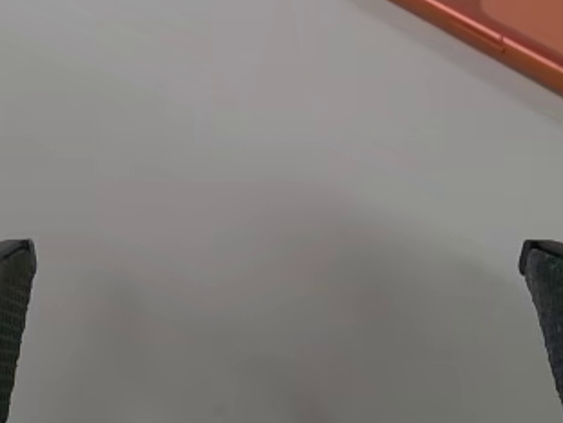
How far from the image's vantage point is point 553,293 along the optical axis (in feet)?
0.32

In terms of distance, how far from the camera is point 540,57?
0.17m

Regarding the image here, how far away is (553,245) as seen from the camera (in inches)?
3.94

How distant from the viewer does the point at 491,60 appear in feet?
0.60

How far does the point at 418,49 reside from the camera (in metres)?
0.19

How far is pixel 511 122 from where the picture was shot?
0.17m

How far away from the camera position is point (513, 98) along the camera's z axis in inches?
6.80

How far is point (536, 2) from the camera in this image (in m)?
0.18

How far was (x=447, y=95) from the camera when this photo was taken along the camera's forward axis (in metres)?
0.18
